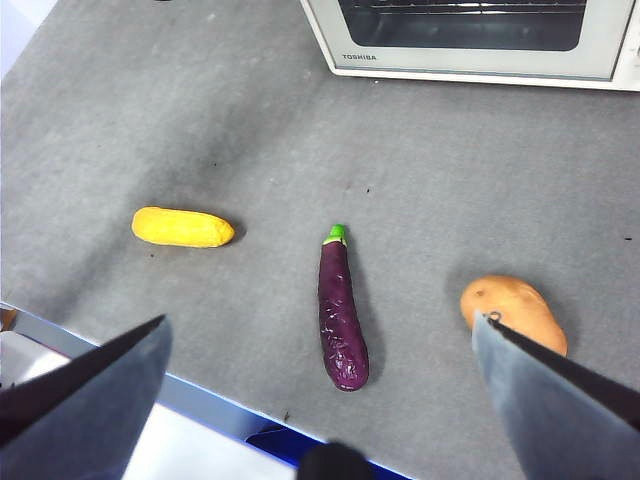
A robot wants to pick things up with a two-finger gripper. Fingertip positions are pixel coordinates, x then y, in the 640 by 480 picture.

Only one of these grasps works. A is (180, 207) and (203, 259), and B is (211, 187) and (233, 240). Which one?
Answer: A

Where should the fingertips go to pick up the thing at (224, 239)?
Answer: [[175, 257], [201, 211]]

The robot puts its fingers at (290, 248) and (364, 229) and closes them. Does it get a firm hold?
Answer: No

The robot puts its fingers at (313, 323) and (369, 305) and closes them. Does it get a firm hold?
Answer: Yes

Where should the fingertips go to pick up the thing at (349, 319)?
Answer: [[313, 310], [366, 296]]

